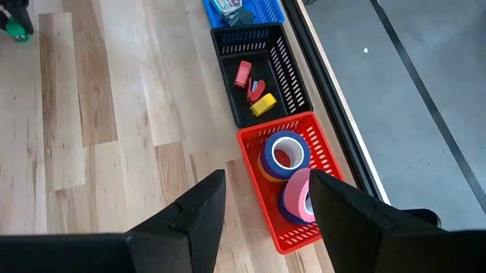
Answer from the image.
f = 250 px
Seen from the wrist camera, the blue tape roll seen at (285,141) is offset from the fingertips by 4 centimetres to the right.
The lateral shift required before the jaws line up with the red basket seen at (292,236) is 5 centimetres to the right.
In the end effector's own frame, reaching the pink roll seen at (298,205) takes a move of 5 centimetres to the right, 12 centimetres down and 14 centimetres forward.
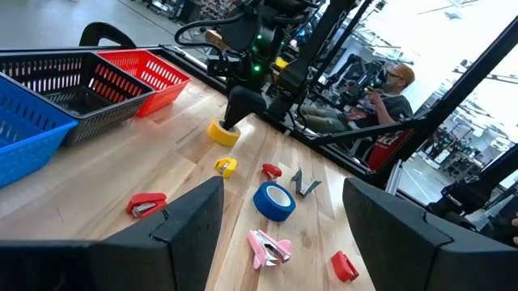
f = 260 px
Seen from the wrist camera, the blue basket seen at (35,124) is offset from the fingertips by 23 centimetres to the left.
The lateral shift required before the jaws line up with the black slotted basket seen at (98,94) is 26 centimetres to the left.
